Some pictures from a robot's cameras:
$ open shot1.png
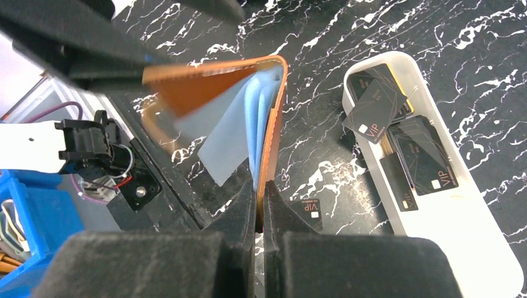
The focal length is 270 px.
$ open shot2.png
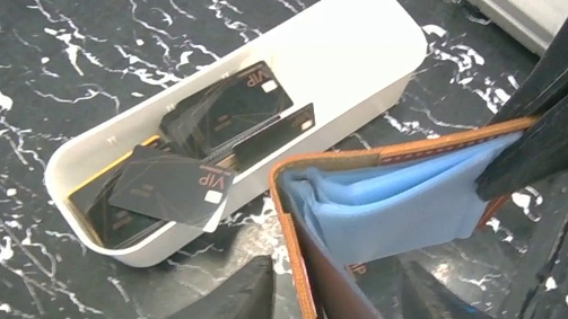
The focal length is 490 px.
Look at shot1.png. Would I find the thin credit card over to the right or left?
right
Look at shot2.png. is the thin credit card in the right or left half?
left
